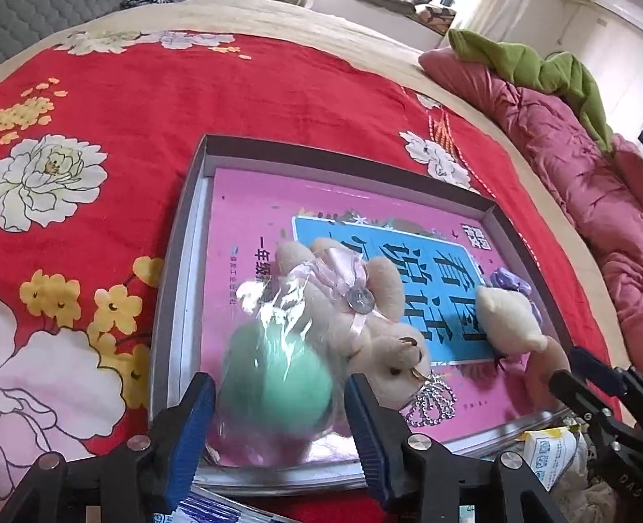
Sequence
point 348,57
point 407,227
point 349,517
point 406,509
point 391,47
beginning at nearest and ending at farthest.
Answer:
point 406,509
point 349,517
point 407,227
point 348,57
point 391,47

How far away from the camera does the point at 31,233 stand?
13.3cm

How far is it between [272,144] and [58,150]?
0.576ft

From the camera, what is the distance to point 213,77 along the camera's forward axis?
32.4cm

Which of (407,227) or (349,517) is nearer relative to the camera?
(349,517)

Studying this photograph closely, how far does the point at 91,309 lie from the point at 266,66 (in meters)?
0.392

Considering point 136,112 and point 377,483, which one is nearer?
point 377,483

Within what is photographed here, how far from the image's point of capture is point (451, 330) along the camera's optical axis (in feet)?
0.683

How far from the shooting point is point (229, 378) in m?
0.110

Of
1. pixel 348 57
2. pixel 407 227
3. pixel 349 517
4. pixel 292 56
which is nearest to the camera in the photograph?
pixel 349 517

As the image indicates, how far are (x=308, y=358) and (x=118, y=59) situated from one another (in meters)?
0.437

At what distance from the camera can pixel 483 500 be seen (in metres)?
0.059

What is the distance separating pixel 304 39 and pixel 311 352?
0.792 meters

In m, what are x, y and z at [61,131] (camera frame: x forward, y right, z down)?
(0.190, -0.215, -0.122)

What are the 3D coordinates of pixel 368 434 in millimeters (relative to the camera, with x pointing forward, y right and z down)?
(82, 15, 49)

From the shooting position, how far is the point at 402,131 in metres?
0.399

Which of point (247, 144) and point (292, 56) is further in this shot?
point (292, 56)

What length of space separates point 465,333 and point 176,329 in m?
0.190

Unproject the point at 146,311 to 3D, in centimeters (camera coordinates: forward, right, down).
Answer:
(14.2, -8.7, 2.4)

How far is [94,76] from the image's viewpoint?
258 millimetres

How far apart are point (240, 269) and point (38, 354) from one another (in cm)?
12.5

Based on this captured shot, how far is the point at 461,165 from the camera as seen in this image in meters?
0.408

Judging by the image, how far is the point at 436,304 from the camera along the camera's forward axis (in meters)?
0.219
